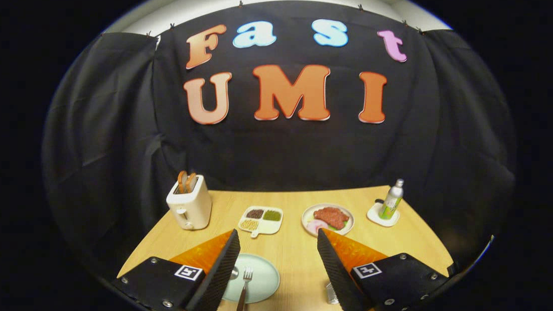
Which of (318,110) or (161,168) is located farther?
(161,168)

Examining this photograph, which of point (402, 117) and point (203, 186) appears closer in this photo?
point (203, 186)

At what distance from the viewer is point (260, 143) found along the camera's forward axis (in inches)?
33.09

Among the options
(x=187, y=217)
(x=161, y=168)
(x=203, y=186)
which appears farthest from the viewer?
(x=161, y=168)

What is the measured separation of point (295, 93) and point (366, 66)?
0.420 meters

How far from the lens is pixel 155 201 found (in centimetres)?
86.9

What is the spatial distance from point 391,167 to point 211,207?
1002mm

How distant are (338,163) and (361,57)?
671 mm

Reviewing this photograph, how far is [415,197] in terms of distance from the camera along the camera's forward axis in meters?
0.833

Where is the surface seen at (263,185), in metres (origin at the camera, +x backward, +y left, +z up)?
(-0.922, 0.073, -0.195)

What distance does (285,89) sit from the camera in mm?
722

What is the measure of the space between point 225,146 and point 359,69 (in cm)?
84.6

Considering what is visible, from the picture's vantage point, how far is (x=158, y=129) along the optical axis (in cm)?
89.3

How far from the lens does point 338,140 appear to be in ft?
2.568

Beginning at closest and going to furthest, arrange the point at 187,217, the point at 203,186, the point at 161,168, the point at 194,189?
the point at 187,217, the point at 194,189, the point at 203,186, the point at 161,168

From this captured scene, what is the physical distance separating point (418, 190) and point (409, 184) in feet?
0.474

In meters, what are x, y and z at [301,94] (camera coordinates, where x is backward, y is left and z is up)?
(-0.722, -0.118, 0.331)

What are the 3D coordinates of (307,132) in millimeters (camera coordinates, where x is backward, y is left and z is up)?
(-789, -153, 129)

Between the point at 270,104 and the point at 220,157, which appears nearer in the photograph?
the point at 270,104

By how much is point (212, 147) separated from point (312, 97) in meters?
0.617

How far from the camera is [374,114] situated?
28.04 inches

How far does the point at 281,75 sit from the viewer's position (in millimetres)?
697

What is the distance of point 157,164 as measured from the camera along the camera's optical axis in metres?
0.891
